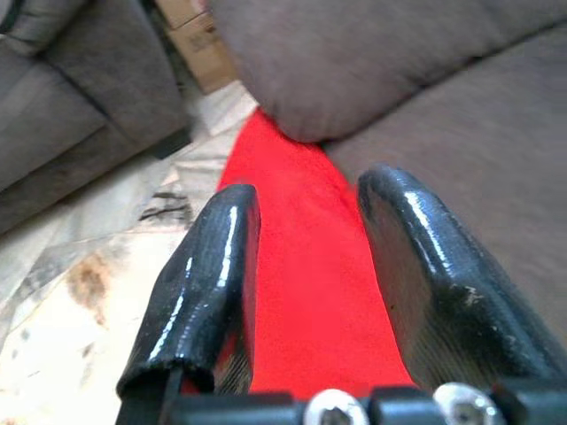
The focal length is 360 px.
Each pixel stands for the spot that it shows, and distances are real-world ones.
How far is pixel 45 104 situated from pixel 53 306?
534 millimetres

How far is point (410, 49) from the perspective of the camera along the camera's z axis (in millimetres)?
351

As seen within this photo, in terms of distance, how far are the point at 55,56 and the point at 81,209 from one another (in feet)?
1.587

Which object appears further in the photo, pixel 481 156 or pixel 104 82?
pixel 104 82

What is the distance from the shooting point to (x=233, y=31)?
380mm

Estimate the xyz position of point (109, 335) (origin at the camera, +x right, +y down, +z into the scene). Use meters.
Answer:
(-0.418, 0.317, 0.870)

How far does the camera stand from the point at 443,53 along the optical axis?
361 mm

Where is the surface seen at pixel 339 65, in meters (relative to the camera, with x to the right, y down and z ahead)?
(0.059, -0.138, 0.347)

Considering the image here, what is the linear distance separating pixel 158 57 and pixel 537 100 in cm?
80.1

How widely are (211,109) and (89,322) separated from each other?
2.325ft

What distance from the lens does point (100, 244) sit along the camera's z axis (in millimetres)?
1017

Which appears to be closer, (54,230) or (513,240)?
(513,240)

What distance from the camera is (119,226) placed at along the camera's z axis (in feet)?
3.376

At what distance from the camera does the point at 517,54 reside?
36.8 cm

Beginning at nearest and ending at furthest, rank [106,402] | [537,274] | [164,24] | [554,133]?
[537,274], [554,133], [106,402], [164,24]

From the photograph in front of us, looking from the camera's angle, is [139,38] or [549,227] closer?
[549,227]

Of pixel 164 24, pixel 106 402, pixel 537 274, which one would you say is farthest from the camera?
pixel 164 24

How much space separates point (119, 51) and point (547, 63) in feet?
2.719

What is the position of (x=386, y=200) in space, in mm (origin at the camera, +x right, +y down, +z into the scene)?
(23, -1, 76)

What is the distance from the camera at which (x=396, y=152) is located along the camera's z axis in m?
0.359

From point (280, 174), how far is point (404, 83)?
0.526 feet

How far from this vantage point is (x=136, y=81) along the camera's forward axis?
87.8cm

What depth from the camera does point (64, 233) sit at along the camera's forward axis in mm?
1086
